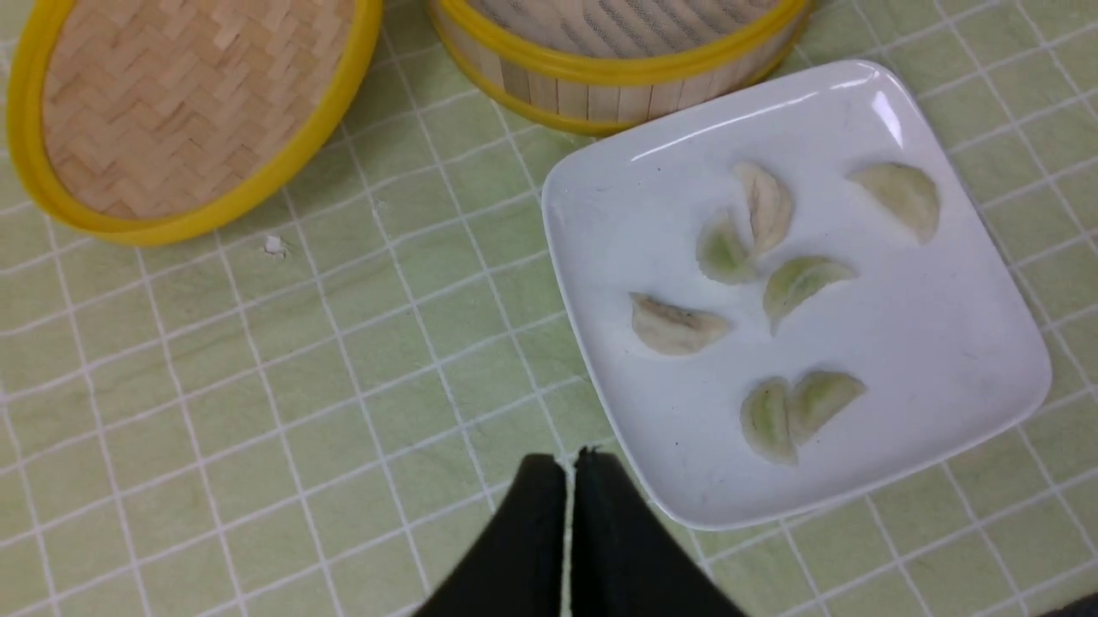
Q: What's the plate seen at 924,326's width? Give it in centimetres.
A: 23.8 cm
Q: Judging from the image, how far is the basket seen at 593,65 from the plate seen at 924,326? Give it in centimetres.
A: 23.6 cm
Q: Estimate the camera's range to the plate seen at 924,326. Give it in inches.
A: 17.3 in
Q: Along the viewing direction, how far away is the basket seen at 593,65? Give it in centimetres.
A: 41.8 cm
